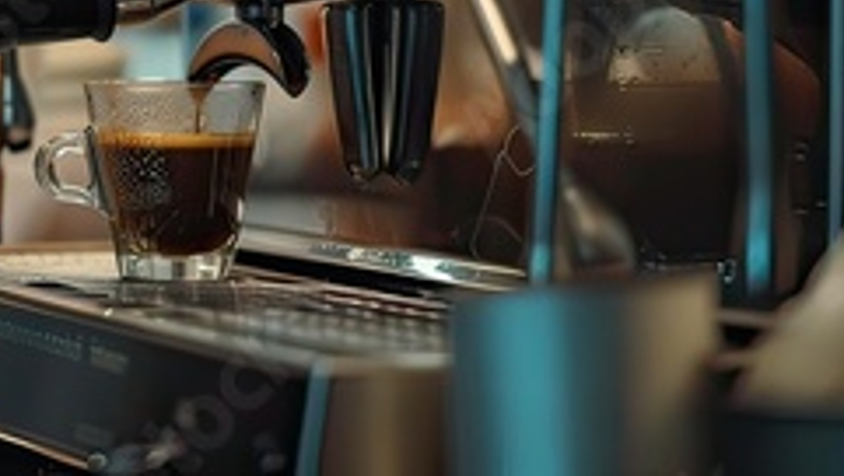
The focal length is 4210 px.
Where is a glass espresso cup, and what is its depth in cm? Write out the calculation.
Location: (162, 173)
Edges: (127, 82), (204, 278)
Size in pixels = √((204 − 127)² + (278 − 82)²) = 211 px
True size ≈ 7.2 cm
Depth = focal length × true size ÷ size in pixels = 4210 × 7.2 ÷ 211 = 143.7 cm
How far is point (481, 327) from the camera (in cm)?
110.1
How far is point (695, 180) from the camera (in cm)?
133.2
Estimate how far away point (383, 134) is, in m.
1.412
